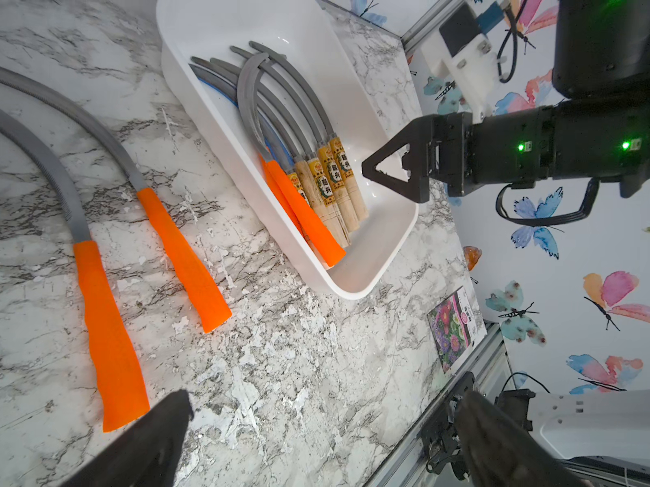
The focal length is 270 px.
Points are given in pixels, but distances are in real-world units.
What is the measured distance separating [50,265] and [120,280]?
0.048m

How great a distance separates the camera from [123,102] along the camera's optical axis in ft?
0.895

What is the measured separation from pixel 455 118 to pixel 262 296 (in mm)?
259

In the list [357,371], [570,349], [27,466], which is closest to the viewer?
[27,466]

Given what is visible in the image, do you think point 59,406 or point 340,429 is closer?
point 59,406

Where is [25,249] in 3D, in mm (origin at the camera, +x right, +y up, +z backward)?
(-236, -4, -209)

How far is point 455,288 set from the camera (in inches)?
24.69

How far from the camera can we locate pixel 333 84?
42.7cm

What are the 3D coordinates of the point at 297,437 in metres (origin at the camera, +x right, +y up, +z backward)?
(-0.032, -0.216, -0.320)

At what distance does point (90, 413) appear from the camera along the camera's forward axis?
0.213 meters

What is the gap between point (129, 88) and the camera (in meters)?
0.279

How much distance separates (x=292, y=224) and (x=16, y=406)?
9.78 inches

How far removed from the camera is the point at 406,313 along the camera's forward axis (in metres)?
0.497

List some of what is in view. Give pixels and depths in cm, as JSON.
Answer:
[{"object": "desk", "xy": [305, 380], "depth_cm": 34.0}, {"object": "white tray", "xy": [372, 261], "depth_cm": 38.6}]

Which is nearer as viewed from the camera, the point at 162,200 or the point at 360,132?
the point at 162,200

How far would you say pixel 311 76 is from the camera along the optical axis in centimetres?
42.8

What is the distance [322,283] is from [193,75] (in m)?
0.230

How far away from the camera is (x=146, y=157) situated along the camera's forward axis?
27.7 centimetres
